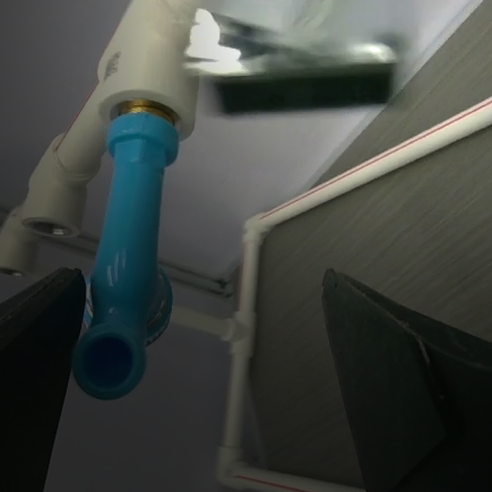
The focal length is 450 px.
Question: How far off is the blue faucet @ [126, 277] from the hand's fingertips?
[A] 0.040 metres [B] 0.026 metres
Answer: B

